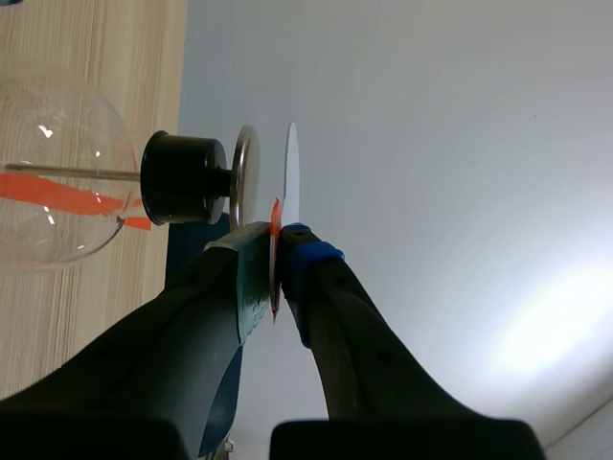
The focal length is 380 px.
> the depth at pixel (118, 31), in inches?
~13.9 inches
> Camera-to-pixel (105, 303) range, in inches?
~14.5 inches
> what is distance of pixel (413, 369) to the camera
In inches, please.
~2.5 inches
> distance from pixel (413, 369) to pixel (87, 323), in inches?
~14.1 inches
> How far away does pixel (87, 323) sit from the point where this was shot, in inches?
~13.3 inches
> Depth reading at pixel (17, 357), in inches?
~10.0 inches
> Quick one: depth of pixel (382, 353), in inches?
~2.7 inches
